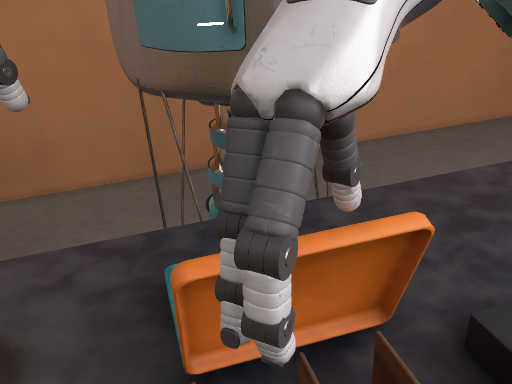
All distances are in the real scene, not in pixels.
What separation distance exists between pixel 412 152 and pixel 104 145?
166.0 cm

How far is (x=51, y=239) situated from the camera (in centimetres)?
198.8

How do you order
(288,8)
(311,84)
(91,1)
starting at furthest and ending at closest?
(91,1) > (288,8) > (311,84)

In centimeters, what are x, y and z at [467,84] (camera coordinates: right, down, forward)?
(129.1, -65.6, 284.8)

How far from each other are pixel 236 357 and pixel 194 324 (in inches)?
2.15

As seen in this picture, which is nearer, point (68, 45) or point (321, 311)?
point (321, 311)

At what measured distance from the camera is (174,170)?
2.530 meters

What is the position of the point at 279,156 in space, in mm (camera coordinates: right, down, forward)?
(8, -12, 152)

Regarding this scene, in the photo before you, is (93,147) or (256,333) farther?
(93,147)

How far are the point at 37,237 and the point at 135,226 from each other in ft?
1.367

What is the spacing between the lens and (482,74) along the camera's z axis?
284.9 centimetres

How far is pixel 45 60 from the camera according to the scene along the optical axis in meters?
2.123

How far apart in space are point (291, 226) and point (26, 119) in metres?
2.355

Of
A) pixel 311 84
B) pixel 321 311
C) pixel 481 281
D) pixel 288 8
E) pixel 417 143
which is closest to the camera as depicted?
pixel 311 84

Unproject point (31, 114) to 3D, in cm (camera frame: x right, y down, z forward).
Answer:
(-106.0, -36.6, 220.2)

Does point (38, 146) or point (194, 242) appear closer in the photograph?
point (194, 242)

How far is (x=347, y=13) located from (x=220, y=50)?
0.545m

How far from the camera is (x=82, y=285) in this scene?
45.8 cm

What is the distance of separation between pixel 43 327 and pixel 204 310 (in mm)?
196

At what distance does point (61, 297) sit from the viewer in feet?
1.453

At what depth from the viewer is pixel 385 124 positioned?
2798 mm

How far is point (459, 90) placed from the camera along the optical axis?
285.0 cm

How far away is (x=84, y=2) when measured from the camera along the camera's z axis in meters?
2.071
